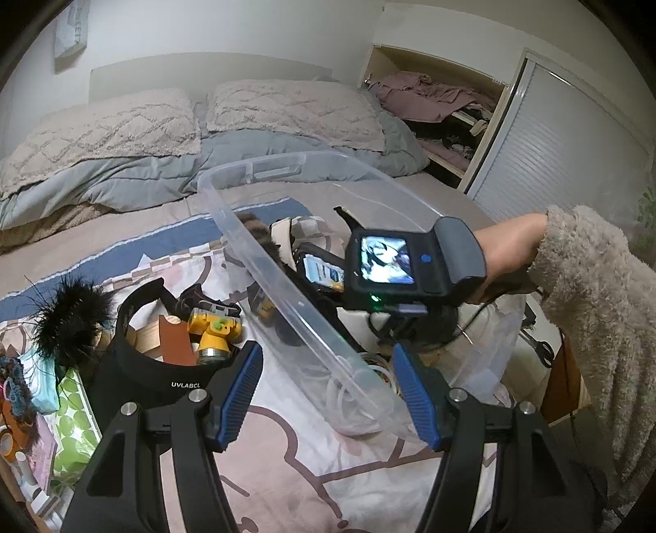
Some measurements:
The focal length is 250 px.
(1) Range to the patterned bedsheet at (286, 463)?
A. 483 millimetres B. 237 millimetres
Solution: B
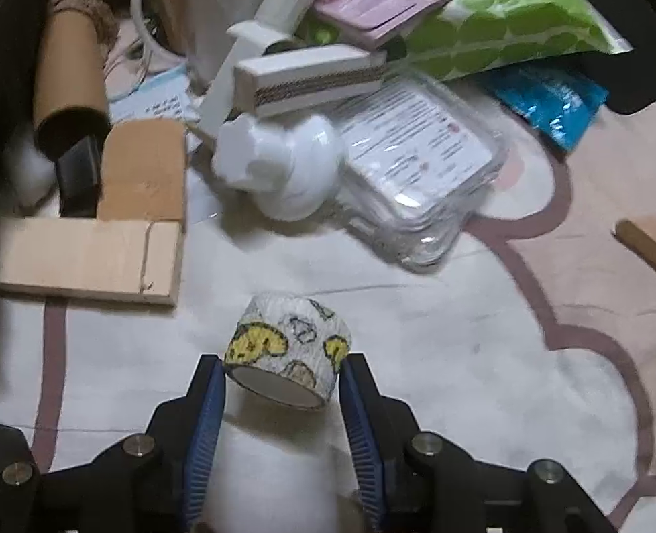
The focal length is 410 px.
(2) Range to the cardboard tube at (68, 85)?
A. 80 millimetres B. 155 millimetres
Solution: B
